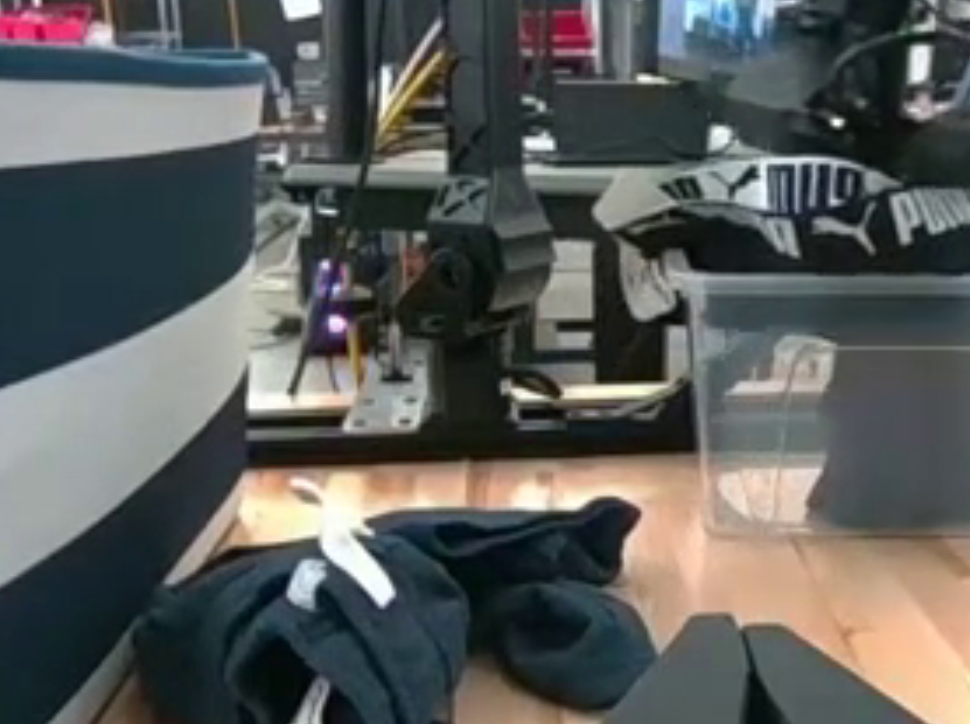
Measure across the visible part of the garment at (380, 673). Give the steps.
Real span ≈ 21.2 cm
Opposite edges: (163, 723), (634, 616)
Span in the image = √((634 − 163)² + (723 − 616)²) = 483 px
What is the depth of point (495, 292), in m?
0.732
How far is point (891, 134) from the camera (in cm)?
61.2
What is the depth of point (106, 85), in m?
0.422
